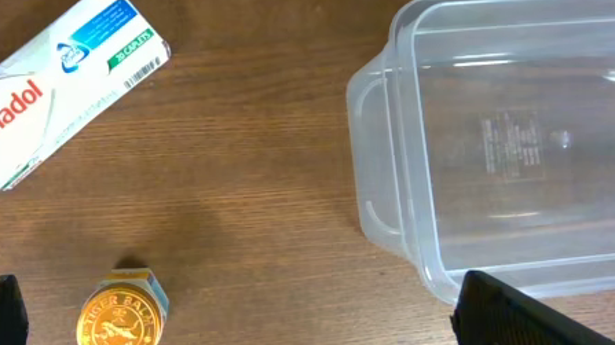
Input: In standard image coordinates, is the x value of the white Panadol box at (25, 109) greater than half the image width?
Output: no
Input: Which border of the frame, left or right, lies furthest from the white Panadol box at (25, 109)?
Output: right
